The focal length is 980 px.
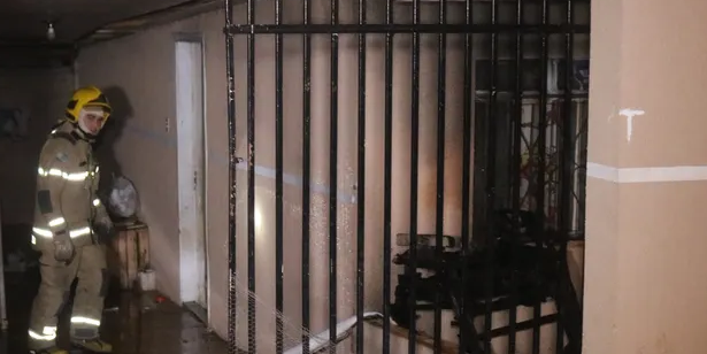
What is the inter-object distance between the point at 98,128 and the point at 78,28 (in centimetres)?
352

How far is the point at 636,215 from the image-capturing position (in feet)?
15.6

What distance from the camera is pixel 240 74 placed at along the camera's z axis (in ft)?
25.4

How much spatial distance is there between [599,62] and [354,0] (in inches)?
76.4

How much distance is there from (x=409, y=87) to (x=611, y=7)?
1.99 metres

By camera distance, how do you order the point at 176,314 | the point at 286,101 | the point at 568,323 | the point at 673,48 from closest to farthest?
the point at 673,48 < the point at 568,323 < the point at 286,101 < the point at 176,314

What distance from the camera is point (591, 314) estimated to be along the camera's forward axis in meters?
4.97

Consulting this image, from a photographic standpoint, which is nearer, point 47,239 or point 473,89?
point 473,89

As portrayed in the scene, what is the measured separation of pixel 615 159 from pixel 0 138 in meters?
11.6

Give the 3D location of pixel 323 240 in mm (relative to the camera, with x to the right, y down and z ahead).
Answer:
(-203, 430, 6570)

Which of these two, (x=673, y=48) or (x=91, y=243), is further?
(x=91, y=243)

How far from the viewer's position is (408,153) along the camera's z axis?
21.4ft

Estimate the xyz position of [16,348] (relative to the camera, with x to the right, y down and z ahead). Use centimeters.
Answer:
(-284, 145, 807)

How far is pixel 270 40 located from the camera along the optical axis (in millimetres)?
7167

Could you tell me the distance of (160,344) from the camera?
8.22m

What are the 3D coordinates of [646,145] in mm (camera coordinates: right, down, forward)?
(1396, -150, 4730)

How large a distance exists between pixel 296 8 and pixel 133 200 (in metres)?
4.85

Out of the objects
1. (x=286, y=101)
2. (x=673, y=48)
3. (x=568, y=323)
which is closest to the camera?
(x=673, y=48)

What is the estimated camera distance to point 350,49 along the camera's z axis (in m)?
6.34

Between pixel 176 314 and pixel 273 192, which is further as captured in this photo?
pixel 176 314

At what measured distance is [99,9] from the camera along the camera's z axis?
28.2 ft

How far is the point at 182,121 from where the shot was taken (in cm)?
953

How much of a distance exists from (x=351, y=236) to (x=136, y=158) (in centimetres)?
537
